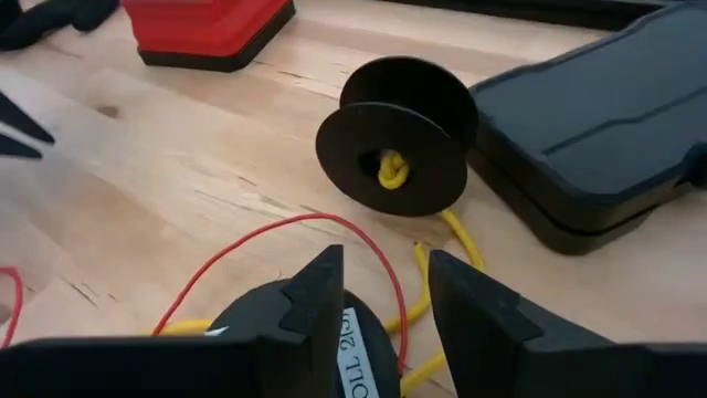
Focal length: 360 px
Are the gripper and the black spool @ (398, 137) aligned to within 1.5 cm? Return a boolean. false
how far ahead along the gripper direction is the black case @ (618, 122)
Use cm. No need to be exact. 5
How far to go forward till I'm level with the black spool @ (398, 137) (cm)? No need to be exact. 5
